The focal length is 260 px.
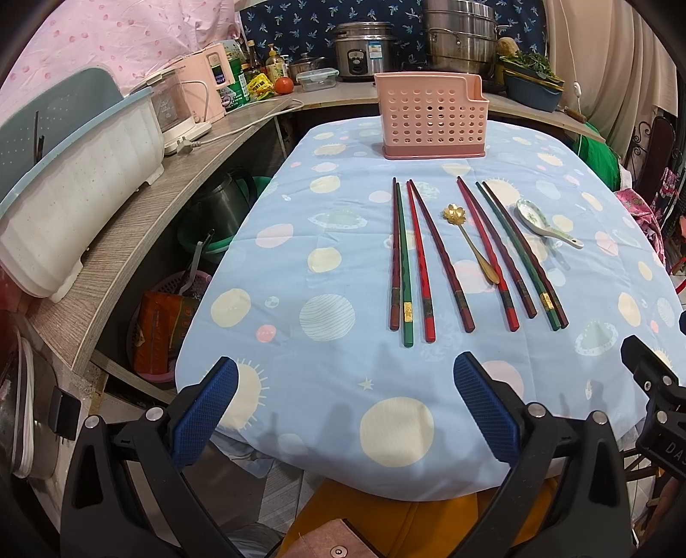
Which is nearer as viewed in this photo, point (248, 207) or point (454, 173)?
point (454, 173)

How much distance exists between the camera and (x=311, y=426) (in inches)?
6.78

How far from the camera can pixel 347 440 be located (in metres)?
0.163

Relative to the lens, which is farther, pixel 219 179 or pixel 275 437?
pixel 219 179

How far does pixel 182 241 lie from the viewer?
0.622 metres

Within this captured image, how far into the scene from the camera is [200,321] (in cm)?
24.9

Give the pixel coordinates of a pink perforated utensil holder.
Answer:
(430, 118)

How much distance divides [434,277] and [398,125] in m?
0.270

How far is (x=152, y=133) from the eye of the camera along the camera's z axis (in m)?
0.326

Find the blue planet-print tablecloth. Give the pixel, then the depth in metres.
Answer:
(325, 257), 0.279 metres

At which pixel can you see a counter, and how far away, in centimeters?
[142, 223], 28.3 centimeters

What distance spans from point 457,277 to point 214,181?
613 mm

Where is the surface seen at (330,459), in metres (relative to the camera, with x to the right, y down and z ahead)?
(-0.010, 0.131, 0.158)

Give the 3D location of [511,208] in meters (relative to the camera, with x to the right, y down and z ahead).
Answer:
(0.223, -0.092, 0.291)

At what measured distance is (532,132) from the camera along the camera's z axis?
0.483 meters

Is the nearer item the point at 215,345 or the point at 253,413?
the point at 253,413

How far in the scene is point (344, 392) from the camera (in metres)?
0.187

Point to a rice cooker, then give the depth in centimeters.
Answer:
[365, 51], 68.6 centimeters

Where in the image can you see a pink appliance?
[210, 82]

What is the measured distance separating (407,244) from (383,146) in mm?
246

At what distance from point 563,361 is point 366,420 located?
0.177 metres

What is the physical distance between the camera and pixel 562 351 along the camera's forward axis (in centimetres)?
16.7

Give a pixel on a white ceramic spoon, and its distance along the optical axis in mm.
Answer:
(545, 223), 261 mm
